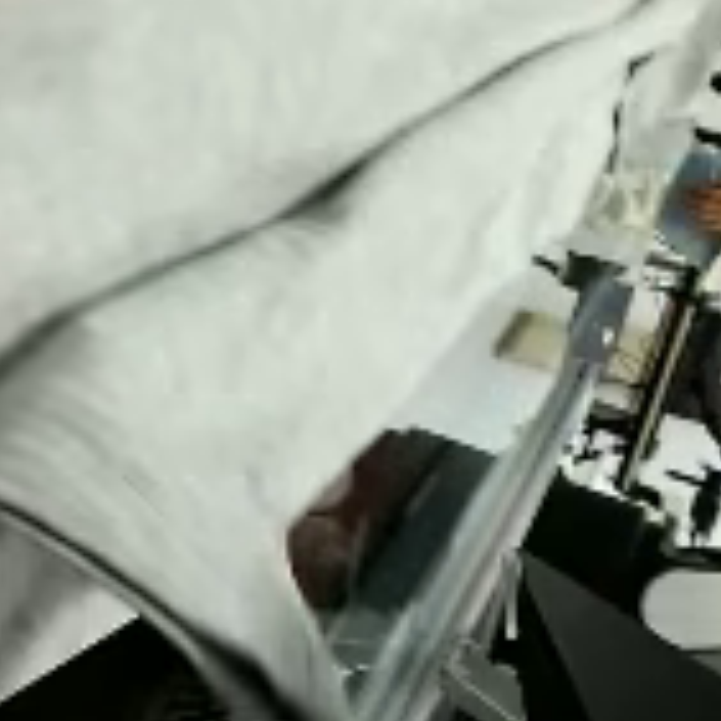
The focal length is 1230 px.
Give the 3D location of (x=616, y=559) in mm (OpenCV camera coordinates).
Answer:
(165, 129, 789)

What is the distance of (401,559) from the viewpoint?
580mm

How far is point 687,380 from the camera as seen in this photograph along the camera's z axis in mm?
3325

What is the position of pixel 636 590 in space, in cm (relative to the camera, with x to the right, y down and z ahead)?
(17.9, 14.9, 78.8)

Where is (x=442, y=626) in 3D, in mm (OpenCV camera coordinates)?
(46, 151, 692)

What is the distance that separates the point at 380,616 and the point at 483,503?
0.153 m

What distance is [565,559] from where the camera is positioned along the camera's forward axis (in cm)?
80.0

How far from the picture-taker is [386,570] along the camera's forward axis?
56.7cm

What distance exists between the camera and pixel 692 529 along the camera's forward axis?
3.261 metres

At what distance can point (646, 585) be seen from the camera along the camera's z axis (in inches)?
30.79

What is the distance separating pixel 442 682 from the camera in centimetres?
66.7

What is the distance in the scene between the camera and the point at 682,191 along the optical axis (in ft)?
7.436

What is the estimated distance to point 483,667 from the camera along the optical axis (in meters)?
0.675
